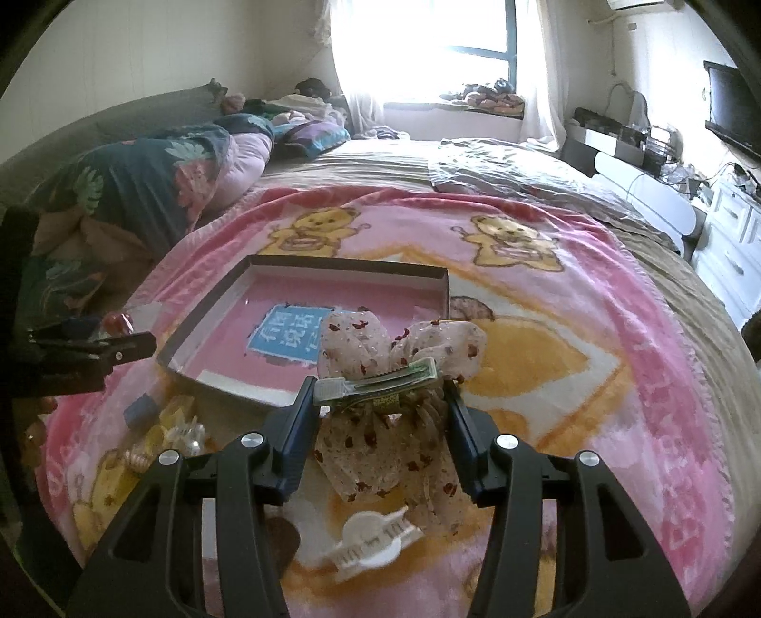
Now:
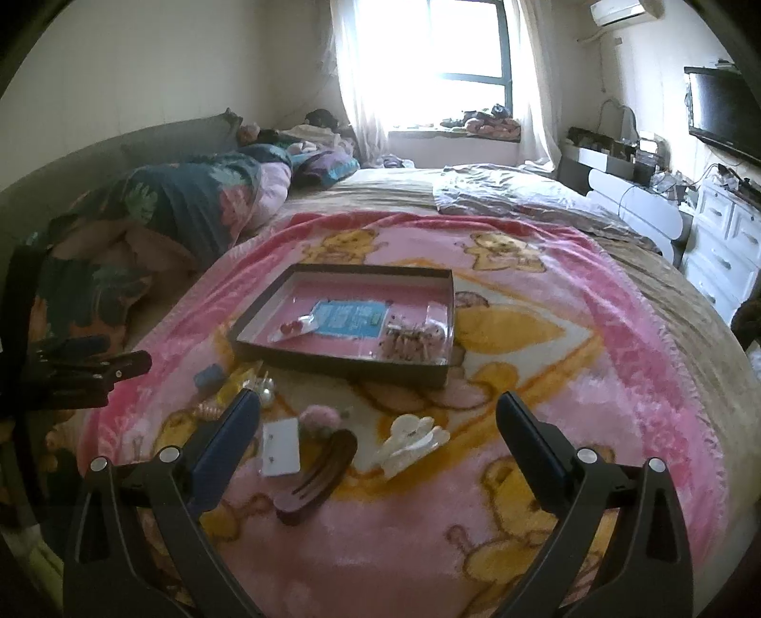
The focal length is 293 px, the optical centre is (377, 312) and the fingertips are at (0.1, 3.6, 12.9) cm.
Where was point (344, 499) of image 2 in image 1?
[285, 597]
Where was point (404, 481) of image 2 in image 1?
[364, 583]
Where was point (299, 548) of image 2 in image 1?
out of view
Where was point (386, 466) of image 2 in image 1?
[341, 561]
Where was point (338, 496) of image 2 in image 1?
[279, 592]
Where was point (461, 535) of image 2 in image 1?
out of view
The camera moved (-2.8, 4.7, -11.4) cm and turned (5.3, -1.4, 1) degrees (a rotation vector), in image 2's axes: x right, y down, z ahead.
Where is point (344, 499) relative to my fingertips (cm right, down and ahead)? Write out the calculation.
Same point in image 1: (285, 597)
Lens distortion: too large to triangulate
Depth by eye: about 21.8 cm
Right of the camera: about -2.9 cm
Down from the camera: about 16.5 cm
From the fingertips = (right, down, depth) - fingertips = (-2.9, 16.5, 21.8) - (0.1, 3.6, 12.9) = (-3.0, 12.9, 8.9) cm
Between the fingers? no
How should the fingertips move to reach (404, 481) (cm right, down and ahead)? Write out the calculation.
Same point in image 1: (364, 583)
Lens distortion: too large to triangulate
Depth by eye: about 23.2 cm
Right of the camera: about 2.5 cm
Down from the camera: about 15.3 cm
From the fingertips = (right, down, depth) - fingertips = (2.5, 15.3, 23.2) - (0.1, 3.6, 12.9) = (2.4, 11.7, 10.3) cm
Between the fingers? no
